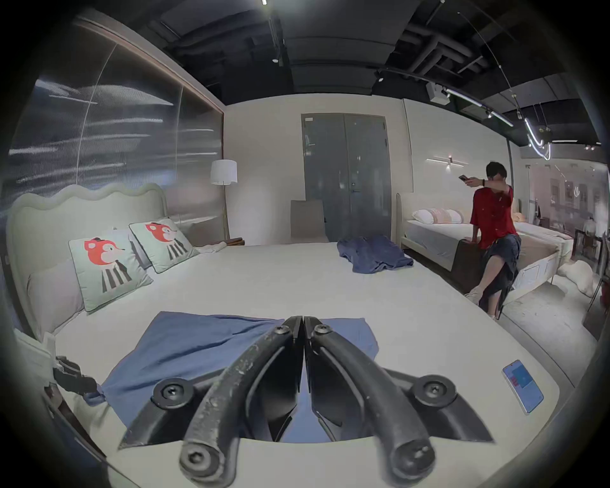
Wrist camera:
**How far does the camera sit from pixel <398, 222>?**
2.8 m

**is pixel <327, 273> behind pixel <216, 240> depth-wise**
nope

**How distant is pixel <395, 188> from pixel <309, 106>?**
2.0 m

